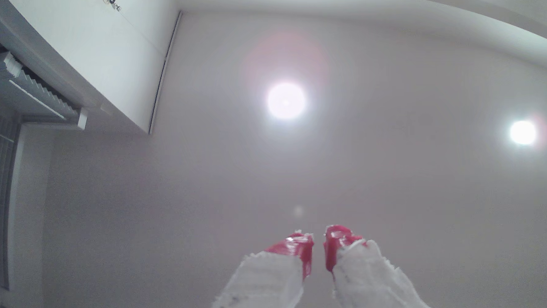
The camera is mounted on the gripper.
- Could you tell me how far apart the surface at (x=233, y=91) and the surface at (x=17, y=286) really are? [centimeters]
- ~88.9 centimeters
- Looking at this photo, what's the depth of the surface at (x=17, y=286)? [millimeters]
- 788 millimeters, roughly.
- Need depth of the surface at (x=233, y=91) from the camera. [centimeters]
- The surface at (x=233, y=91) sits about 95.4 centimeters away.
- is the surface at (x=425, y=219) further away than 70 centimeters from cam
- yes
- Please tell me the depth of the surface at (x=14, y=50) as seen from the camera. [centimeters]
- The depth is 46.8 centimeters.
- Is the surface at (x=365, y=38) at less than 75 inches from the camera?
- yes
